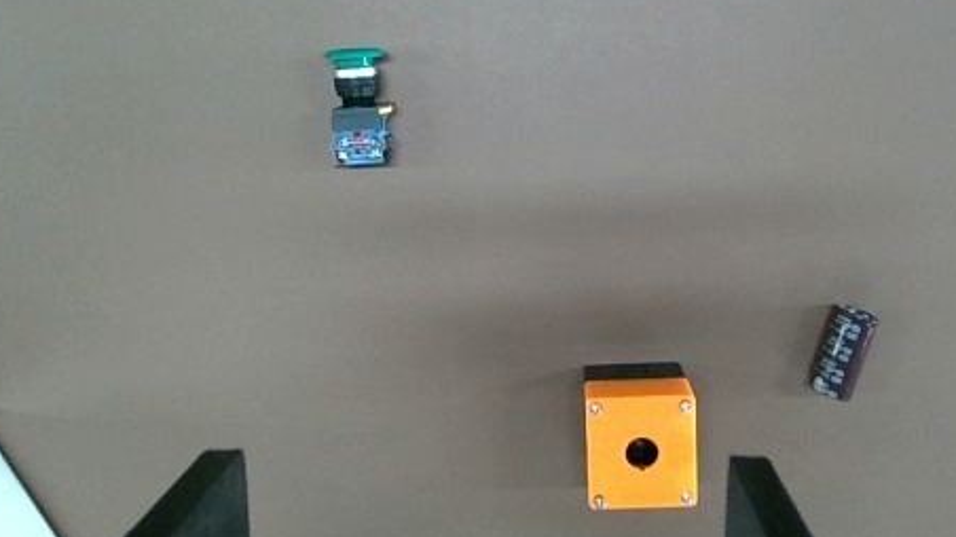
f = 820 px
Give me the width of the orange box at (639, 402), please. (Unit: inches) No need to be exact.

3 inches

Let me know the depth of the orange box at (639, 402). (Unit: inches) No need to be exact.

21 inches

